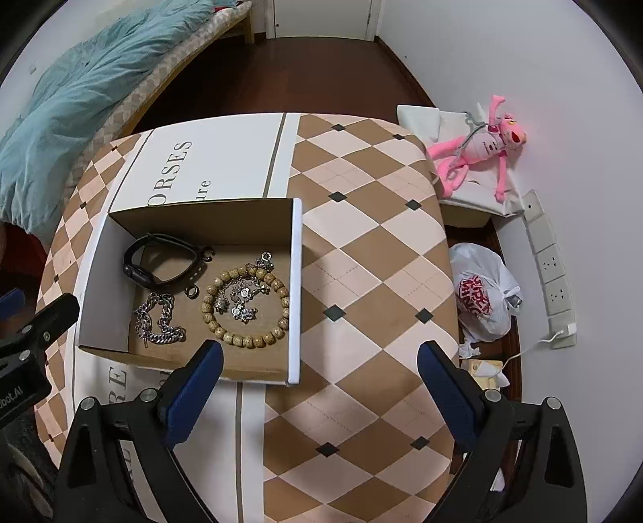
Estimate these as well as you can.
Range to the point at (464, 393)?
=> The z-distance from the camera to the point at (464, 393) is 6.9 centimetres.
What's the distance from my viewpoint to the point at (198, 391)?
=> Relative to the camera, the point at (198, 391) sits at a depth of 8.2 centimetres.
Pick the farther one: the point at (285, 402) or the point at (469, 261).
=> Of the point at (285, 402) and the point at (469, 261), the one sitting further away is the point at (469, 261).
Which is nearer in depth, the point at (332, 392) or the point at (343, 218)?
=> Between the point at (332, 392) and the point at (343, 218), the one more in the foreground is the point at (332, 392).
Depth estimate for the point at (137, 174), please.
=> From the viewpoint of this photo, the point at (137, 174) is 25.8 centimetres away.
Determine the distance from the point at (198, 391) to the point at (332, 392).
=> The Euclidean distance from the point at (198, 391) to the point at (332, 392) measures 13.2 centimetres.
